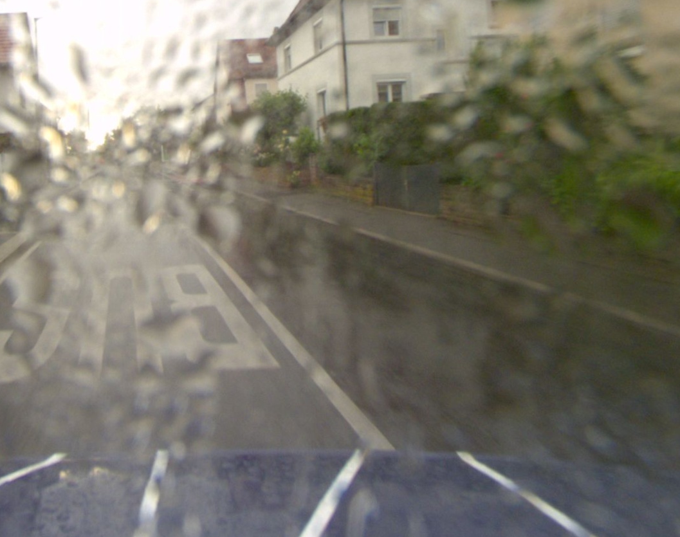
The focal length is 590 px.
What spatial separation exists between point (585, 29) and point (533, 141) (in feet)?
9.97

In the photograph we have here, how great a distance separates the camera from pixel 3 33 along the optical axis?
28854 millimetres

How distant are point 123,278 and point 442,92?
61.1 ft

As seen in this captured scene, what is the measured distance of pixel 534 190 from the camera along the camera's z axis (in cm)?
991

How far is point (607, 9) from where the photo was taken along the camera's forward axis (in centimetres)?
1082

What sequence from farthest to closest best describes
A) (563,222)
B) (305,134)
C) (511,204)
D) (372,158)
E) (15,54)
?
1. (15,54)
2. (305,134)
3. (372,158)
4. (511,204)
5. (563,222)

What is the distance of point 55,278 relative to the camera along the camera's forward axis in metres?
7.59

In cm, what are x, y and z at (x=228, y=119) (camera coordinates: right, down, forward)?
(-800, -1057, 4113)

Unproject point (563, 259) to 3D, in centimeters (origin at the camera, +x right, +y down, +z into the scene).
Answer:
(276, -22, 914)

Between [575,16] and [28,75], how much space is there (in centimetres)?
3205

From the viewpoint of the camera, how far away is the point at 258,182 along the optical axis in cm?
2678

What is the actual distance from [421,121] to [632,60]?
5.43 m

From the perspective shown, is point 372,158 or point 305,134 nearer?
point 372,158

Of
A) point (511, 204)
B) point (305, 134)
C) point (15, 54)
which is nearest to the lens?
point (511, 204)

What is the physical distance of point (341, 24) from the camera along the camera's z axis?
21782mm

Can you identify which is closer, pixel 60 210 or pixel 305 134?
pixel 60 210

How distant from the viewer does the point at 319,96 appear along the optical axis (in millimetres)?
24711

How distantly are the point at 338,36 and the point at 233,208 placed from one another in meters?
21.7

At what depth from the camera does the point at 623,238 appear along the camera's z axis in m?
8.18

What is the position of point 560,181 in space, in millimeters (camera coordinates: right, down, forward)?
(2974, -1343, 9618)

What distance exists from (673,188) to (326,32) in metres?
18.0

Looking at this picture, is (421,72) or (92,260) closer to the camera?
(92,260)

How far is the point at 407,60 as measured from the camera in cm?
2285
